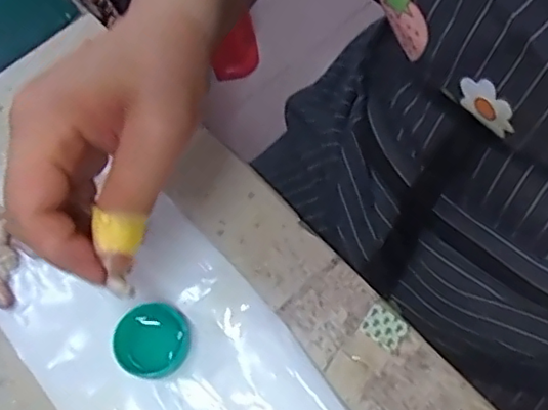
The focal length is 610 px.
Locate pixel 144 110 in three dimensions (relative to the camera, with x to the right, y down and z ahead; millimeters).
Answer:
(-51, -38, 244)

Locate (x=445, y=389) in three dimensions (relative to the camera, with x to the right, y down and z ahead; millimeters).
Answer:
(75, 81, 267)

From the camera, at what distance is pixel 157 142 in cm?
24.9

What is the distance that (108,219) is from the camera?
0.246m

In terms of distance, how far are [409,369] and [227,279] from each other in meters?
0.093

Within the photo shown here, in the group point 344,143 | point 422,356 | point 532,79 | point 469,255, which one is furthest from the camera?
point 344,143

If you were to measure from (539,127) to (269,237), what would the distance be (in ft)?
0.437

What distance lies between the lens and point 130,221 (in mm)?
250

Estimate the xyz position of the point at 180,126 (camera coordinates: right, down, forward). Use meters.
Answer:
(-0.038, -0.032, 0.253)

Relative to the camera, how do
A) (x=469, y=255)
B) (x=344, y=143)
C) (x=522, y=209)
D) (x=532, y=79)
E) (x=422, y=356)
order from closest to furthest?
(x=532, y=79) → (x=422, y=356) → (x=522, y=209) → (x=469, y=255) → (x=344, y=143)

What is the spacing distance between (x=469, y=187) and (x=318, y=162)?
15.1 cm

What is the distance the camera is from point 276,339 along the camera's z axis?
27.9cm

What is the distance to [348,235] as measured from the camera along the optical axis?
1.481 ft

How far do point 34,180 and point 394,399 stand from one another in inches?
6.87

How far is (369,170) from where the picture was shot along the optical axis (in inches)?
16.87

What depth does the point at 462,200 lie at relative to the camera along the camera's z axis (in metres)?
0.369

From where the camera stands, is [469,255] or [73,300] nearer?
[73,300]

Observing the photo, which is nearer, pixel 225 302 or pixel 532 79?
pixel 532 79

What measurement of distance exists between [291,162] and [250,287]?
229mm

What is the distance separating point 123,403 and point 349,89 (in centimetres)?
30.0

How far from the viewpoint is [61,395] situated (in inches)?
10.94

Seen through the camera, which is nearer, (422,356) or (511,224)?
(422,356)

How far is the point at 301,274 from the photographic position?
0.960 ft
